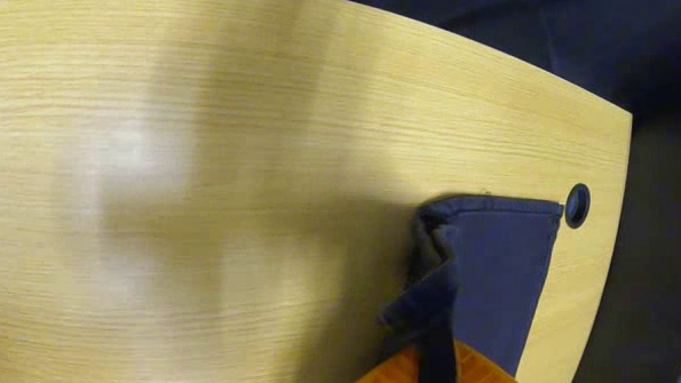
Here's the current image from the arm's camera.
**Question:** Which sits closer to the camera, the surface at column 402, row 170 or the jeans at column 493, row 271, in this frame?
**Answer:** The surface at column 402, row 170

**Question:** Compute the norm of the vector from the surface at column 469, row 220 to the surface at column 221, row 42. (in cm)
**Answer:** 22.5 cm

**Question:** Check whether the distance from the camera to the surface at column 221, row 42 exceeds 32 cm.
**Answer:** No

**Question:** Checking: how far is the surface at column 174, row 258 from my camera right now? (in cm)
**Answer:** 20.1 cm

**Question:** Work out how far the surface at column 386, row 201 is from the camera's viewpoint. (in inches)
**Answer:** 9.9 in

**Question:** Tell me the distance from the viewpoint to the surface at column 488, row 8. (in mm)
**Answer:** 460 mm

